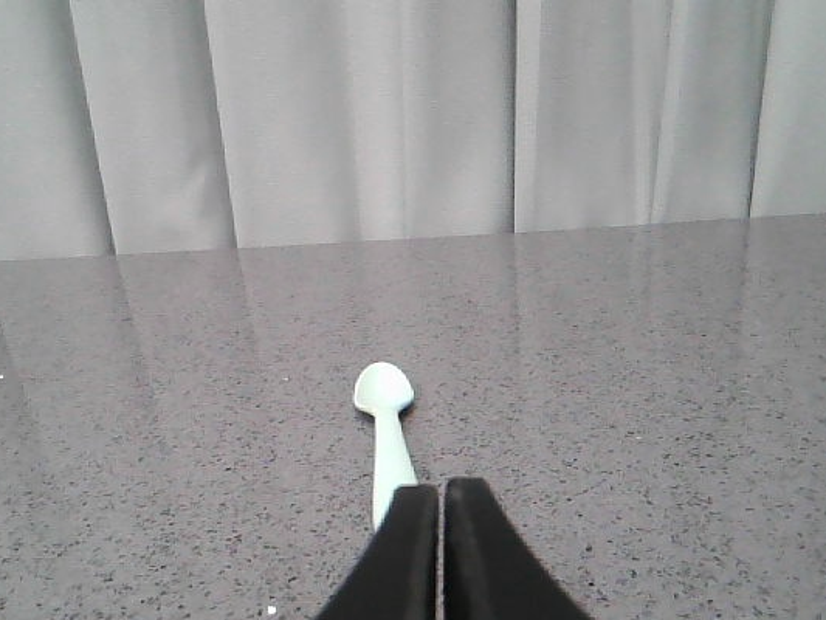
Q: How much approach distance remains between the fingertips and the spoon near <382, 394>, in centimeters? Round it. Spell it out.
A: twenty-seven centimetres
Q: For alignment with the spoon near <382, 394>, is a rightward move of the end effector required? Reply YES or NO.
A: NO
